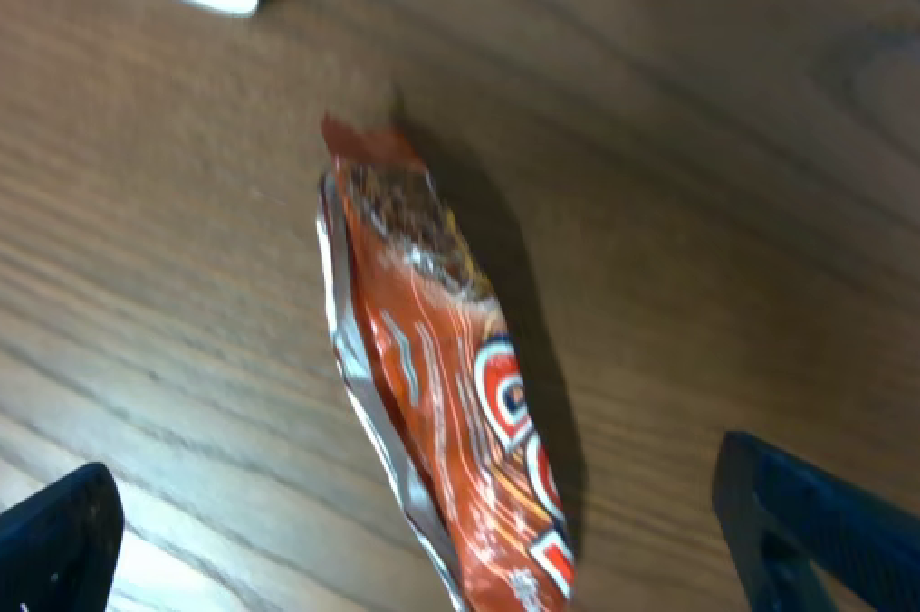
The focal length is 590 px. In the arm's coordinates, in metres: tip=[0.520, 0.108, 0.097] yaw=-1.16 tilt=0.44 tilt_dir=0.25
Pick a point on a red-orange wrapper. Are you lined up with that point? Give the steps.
Red-orange wrapper: at (426, 357)
Spot straight below the gripper: (377, 398)
Offset right in the image ≈ 0.014 m
Offset up in the image ≈ 0.014 m
Image right, in the arm's axes = (cos(yaw), sin(yaw)) = (cos(-1.16), sin(-1.16)) = (0.399, -0.917)
Image up, in the arm's axes = (-sin(yaw), cos(yaw)) = (0.917, 0.399)
Move = offset right * image right + offset up * image up = 0.014 * (0.399, -0.917) + 0.014 * (0.917, 0.399) = (0.018, -0.007) m
Goal = tip + move = (0.520, 0.108) + (0.018, -0.007) = (0.538, 0.101) m
Distance to move = sqrt(0.018^2 + (-0.007)^2) = 0.019 m
Lined up (within 0.02 m)? 0.019 < 0.02, so yes
